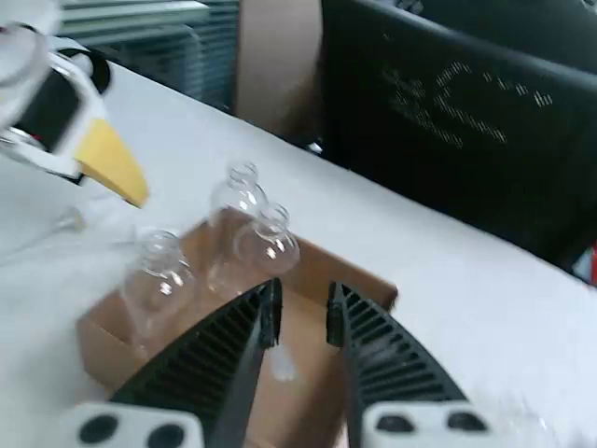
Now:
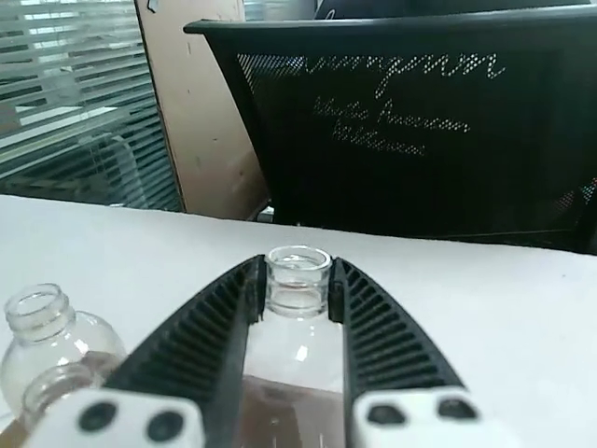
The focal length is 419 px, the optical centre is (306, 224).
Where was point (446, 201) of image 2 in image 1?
[462, 184]
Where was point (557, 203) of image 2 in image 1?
[545, 212]
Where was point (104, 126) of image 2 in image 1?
[187, 20]
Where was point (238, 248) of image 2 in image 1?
[293, 172]
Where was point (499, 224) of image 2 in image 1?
[496, 215]
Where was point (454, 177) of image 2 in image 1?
[475, 168]
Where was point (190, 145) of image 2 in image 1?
[252, 57]
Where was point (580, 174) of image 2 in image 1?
[570, 196]
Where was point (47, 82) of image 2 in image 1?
out of view
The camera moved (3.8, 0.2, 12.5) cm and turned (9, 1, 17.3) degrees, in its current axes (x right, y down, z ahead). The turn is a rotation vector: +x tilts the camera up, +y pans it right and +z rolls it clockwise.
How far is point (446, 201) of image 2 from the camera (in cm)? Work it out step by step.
Same point in image 1: (462, 184)
Lens distortion: small
Corrected for the turn = (462, 184) rotated by (-9, -1, -17.3) degrees = (443, 206)
Shift in y = 206 - 201 = 5 px, too small to triangulate
Depth by eye: about 47.7 cm
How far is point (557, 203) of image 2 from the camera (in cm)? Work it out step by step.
Same point in image 1: (545, 212)
Lens distortion: small
Corrected for the turn = (545, 212) rotated by (-9, -1, -17.3) degrees = (530, 208)
Shift in x = 530 - 557 = -27 px
Pixels from centre = 530 - 306 = 224 px
Depth = (focal length * move right - pixels from centre * move ahead) / shift = (419 * 3.8 - 224 * 12.5) / (-27) = (1592.2 - 2800) / (-27) = -1207.8 / (-27) = 44.7 cm
